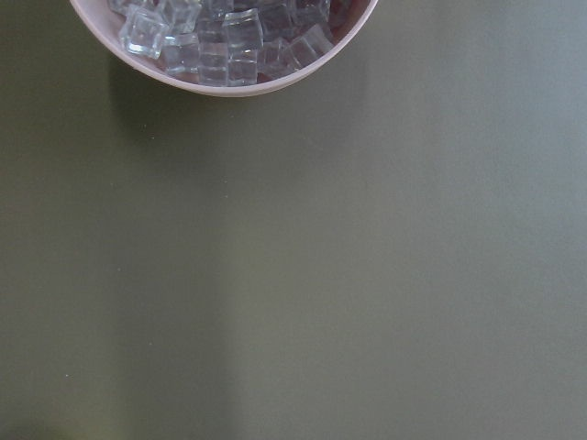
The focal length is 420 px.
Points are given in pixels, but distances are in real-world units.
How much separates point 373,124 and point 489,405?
0.829ft

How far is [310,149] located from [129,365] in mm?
228

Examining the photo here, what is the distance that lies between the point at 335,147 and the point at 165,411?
10.06 inches

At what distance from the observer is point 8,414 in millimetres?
341

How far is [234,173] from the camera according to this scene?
13.46 inches

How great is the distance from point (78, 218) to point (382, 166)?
0.813 feet

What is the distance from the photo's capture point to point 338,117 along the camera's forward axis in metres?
0.34

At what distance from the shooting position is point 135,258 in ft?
1.12

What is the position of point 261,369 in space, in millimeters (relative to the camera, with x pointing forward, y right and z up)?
(347, -27, -124)

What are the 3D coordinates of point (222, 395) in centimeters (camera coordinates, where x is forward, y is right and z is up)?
(34.6, -5.9, -14.5)

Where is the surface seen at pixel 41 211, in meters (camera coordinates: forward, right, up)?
(0.338, -0.202, 0.006)

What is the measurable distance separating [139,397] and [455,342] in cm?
26.2

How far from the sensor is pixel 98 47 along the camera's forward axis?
33.6 cm

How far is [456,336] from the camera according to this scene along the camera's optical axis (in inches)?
13.81

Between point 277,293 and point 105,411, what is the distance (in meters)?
0.17

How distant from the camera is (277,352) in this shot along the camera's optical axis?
34.7cm

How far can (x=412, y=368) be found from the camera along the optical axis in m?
0.35

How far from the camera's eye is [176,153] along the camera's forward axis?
0.34 m
